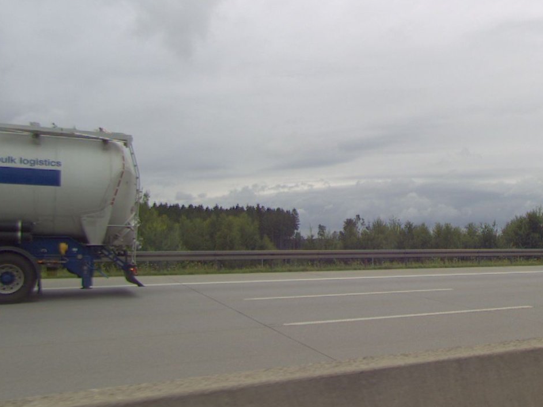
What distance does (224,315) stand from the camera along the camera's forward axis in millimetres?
10782

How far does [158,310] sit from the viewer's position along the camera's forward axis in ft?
37.4

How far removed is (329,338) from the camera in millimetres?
8658

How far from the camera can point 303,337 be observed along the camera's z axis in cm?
871

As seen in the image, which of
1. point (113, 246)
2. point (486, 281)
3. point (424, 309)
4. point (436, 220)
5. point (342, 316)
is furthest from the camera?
point (436, 220)

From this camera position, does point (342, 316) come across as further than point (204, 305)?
No

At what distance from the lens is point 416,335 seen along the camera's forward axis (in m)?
8.70

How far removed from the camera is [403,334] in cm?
875

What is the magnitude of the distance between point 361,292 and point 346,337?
17.8 feet

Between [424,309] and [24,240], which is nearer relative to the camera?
[424,309]

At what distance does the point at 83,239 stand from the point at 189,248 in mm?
2395

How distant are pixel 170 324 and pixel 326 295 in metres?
4.67

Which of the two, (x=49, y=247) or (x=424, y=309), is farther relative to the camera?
(x=49, y=247)

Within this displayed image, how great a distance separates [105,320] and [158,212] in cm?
437

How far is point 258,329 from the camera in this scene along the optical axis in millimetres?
9320

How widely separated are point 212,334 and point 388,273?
35.4ft

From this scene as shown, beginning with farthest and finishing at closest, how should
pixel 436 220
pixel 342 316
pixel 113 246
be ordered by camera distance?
pixel 436 220, pixel 113 246, pixel 342 316

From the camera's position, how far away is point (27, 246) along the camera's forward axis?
13.6 m

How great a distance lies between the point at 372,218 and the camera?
255 ft

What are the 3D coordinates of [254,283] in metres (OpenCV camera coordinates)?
(-0.42, 2.12, 15.86)

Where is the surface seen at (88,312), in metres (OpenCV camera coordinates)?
(-3.30, 1.96, 11.24)

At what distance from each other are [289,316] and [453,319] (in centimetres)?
304

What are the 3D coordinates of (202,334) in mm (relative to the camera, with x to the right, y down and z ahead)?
(-1007, 1940, 8986)
